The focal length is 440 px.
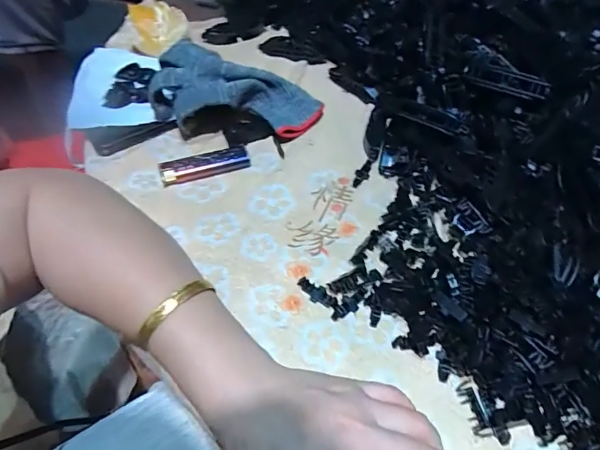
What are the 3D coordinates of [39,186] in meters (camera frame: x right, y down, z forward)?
(-0.171, -0.026, 0.299)

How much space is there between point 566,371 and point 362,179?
0.224 meters

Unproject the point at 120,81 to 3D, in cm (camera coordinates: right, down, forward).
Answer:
(-18.4, -14.7, 46.3)

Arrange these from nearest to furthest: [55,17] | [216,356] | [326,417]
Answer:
[326,417] < [216,356] < [55,17]

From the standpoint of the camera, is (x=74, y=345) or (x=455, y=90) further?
(x=74, y=345)

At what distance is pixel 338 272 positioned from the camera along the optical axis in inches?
13.58

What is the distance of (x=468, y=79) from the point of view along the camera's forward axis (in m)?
0.412

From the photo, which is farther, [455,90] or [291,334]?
[455,90]

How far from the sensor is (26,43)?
35.37 inches

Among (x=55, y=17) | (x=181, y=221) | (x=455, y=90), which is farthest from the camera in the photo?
(x=55, y=17)

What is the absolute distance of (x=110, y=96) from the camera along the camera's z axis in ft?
1.468

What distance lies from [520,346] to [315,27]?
43.7 centimetres

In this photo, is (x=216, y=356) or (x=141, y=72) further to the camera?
(x=141, y=72)

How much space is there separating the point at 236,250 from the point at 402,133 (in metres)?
0.198

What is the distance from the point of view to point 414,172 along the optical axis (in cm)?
40.2

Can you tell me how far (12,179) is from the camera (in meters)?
0.297

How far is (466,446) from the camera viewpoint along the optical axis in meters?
0.276

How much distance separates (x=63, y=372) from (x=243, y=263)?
0.496m

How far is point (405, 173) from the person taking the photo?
0.403 m

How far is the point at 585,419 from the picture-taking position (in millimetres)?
276

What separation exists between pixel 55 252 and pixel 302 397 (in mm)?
183

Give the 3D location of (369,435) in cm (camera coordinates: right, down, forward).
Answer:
(3.5, 10.7, 22.3)

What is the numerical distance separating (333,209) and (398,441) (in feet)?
0.689
